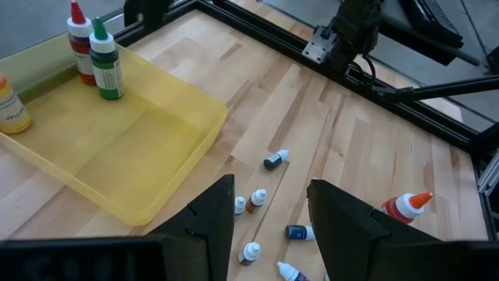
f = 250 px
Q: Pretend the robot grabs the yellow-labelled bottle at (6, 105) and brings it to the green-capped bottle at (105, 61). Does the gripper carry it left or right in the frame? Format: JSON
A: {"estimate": "right"}
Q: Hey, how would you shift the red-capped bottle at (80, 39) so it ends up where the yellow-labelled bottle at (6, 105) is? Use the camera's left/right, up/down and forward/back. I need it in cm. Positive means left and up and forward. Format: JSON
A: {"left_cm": 5.3, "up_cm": -9.3, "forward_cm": -4.5}
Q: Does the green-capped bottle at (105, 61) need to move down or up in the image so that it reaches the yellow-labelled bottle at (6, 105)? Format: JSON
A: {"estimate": "down"}
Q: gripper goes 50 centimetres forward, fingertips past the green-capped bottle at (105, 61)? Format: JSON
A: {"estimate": true}
